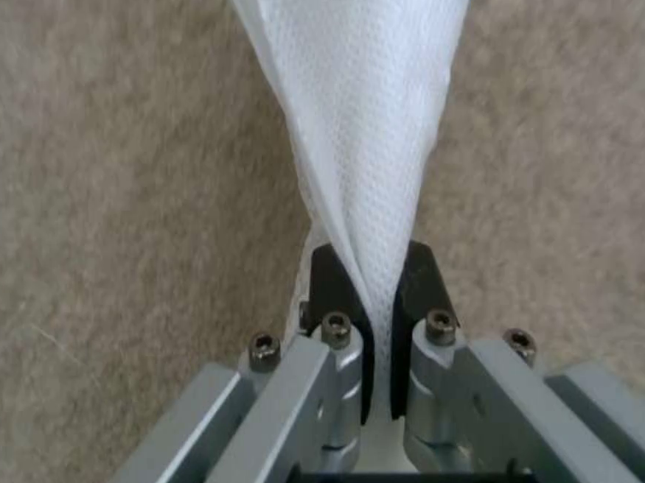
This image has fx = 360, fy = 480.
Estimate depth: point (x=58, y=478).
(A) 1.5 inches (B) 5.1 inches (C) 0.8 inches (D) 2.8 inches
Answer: (B) 5.1 inches
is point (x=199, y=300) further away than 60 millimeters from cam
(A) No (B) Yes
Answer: (B) Yes
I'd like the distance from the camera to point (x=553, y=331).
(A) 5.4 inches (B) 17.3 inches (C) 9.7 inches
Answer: (A) 5.4 inches
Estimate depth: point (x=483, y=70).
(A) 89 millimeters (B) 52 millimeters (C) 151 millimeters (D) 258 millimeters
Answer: (C) 151 millimeters
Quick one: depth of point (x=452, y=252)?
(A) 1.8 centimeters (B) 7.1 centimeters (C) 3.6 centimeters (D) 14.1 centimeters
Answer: (D) 14.1 centimeters
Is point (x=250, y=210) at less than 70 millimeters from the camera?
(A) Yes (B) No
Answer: (B) No
